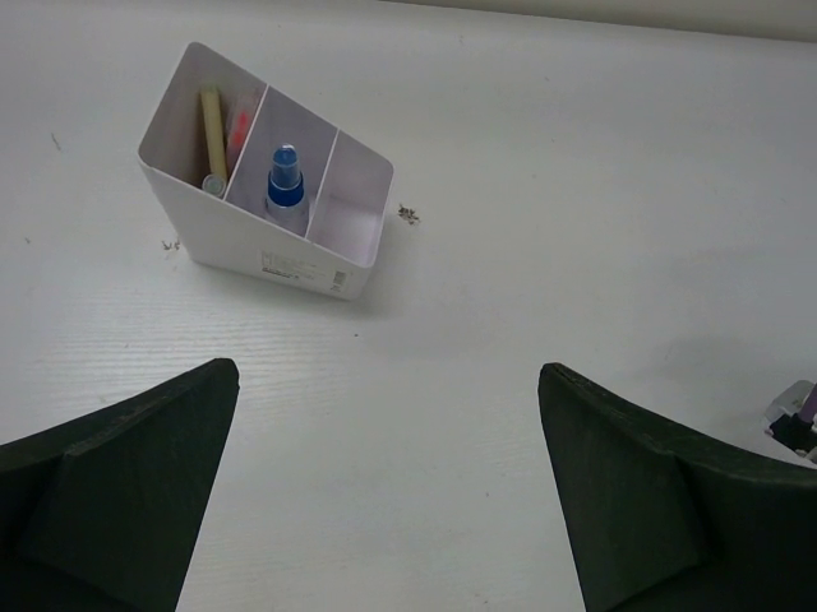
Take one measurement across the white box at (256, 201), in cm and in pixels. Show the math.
Physical size ≈ 13.5 cm
Opposite edges: (224, 267), (305, 107)
Size in the image = √((305 - 224)² + (267 - 107)²) = 179 px
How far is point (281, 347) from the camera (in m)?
0.386
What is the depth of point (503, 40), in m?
0.540
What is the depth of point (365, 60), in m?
0.493
